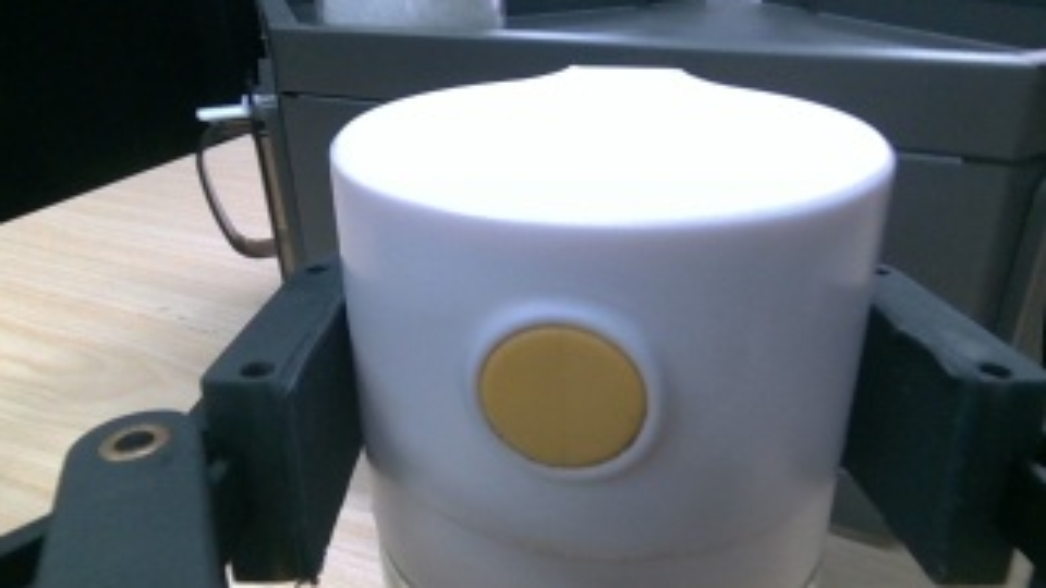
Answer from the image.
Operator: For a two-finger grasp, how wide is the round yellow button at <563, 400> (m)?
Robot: 0.015 metres
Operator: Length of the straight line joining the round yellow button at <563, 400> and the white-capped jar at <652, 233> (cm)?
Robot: 1.7 centimetres
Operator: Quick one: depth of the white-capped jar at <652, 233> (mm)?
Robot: 57 millimetres
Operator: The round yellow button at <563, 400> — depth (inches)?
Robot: 2.5 inches
